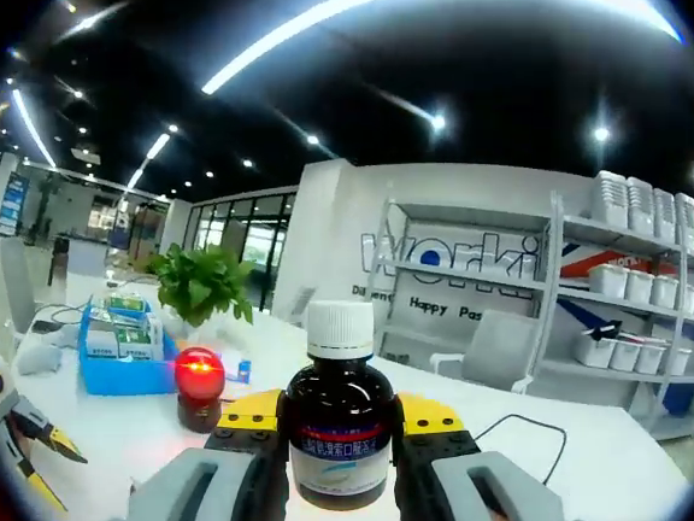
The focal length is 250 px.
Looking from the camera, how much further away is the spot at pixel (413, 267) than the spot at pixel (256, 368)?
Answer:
The spot at pixel (413, 267) is farther by 1.41 m.
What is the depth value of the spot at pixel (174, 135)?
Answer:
About 3.19 m from the camera.
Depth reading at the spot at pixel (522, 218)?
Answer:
That's 1.74 m.
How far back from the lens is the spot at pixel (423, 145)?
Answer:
The camera is 2.63 m from the spot at pixel (423, 145).
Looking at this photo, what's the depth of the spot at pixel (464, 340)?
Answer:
2.19 m from the camera.
